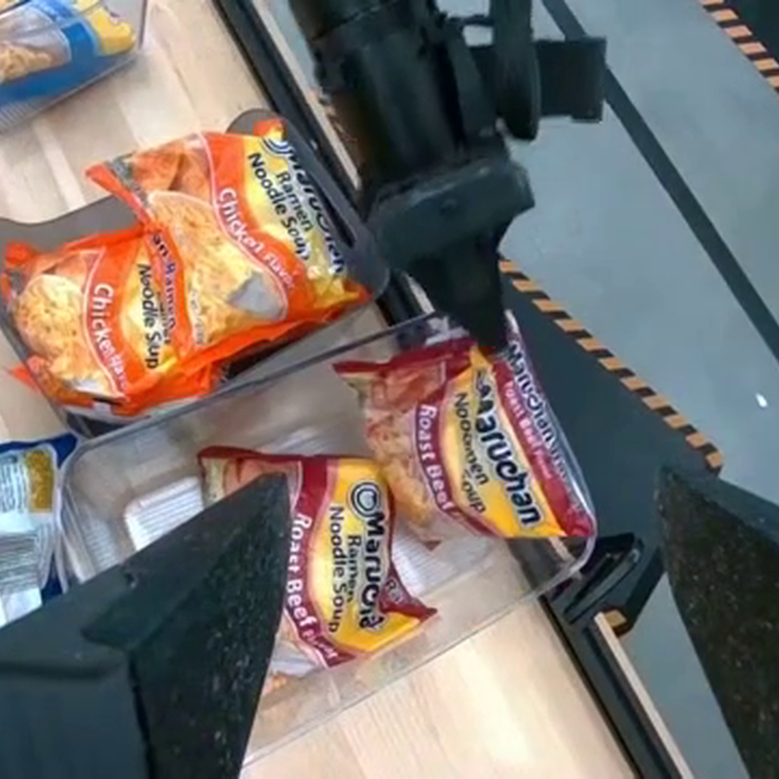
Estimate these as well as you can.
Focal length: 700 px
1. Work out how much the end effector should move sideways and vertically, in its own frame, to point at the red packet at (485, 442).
2.7 centimeters to the right, 8.9 centimeters down
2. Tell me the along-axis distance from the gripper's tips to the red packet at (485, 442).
Around 21.3 centimeters
